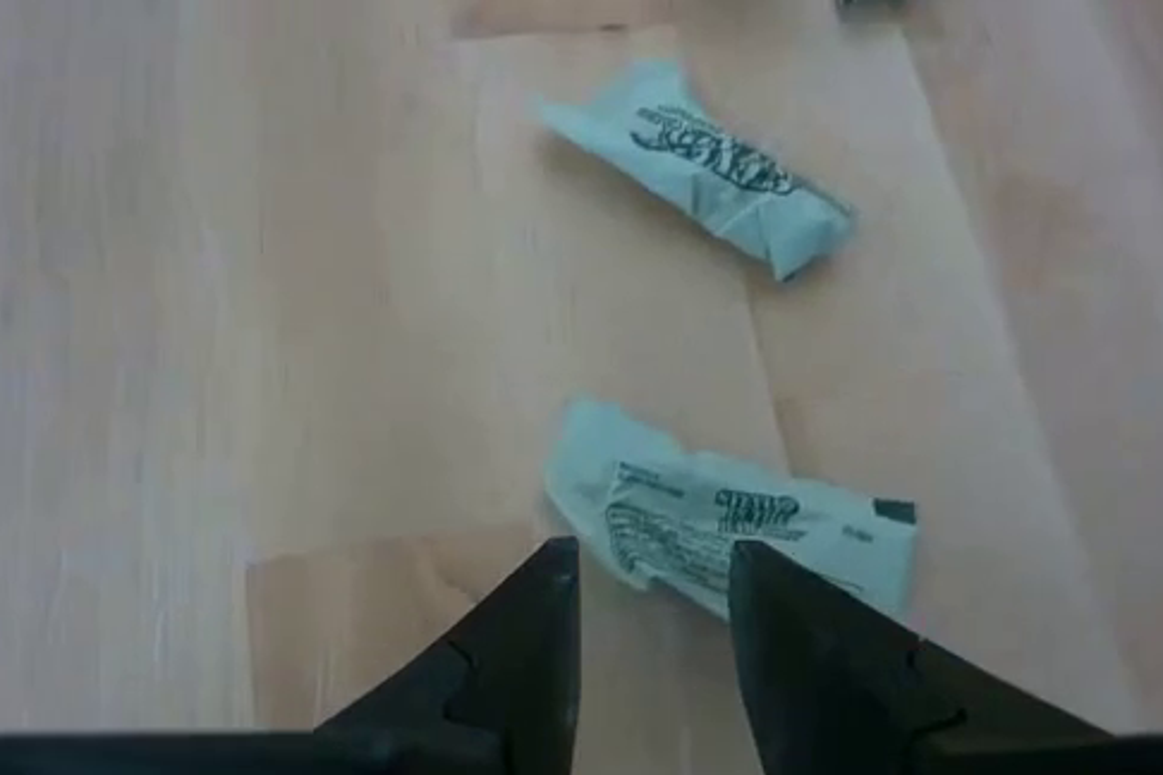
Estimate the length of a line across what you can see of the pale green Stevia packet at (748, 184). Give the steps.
Physical size ≈ 5.2 cm
Edge pixels: (604, 90), (838, 243)
Size in pixels = sqrt((838 - 604)^2 + (243 - 90)^2) = 280 px
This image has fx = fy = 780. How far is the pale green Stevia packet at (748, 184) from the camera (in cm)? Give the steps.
Distance from the camera = focal length * physical size / size in pixels = 780 * 5.2 / 280 = 14.5 cm
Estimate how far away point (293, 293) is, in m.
0.129
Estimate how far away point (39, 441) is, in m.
0.118
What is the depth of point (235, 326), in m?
0.126
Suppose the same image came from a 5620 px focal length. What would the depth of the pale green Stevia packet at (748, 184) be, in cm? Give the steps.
Distance from the camera = focal length * physical size / size in pixels = 5620 * 5.2 / 280 = 104.4 cm
